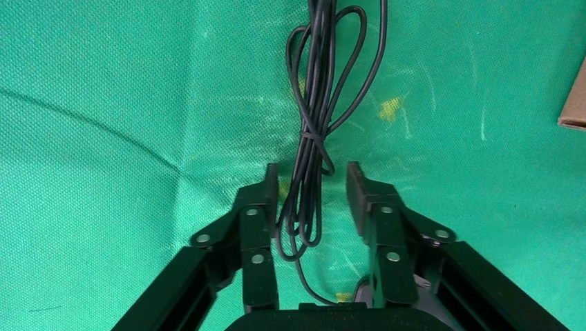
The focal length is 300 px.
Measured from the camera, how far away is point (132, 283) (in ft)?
0.564

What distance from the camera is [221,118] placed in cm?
15.5

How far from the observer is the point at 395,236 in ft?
0.356

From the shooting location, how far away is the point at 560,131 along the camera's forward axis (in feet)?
0.701

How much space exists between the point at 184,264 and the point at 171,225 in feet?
0.249

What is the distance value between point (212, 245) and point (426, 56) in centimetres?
15.3

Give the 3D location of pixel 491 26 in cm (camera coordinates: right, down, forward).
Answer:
(11.5, -8.4, 17.5)

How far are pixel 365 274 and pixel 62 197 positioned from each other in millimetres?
187

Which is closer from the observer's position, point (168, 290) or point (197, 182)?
point (168, 290)

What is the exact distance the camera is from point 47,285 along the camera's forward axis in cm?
16.1

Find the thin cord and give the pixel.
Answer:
[314,124]

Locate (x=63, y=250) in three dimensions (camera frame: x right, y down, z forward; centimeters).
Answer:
(-12.2, 4.3, 15.7)

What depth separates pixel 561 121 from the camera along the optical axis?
0.205 meters

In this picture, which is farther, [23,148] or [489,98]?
[489,98]

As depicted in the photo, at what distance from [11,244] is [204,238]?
0.117 m

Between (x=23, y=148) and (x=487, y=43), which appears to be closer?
(x=23, y=148)

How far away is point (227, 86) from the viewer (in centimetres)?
15.0

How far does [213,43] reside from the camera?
0.469 feet
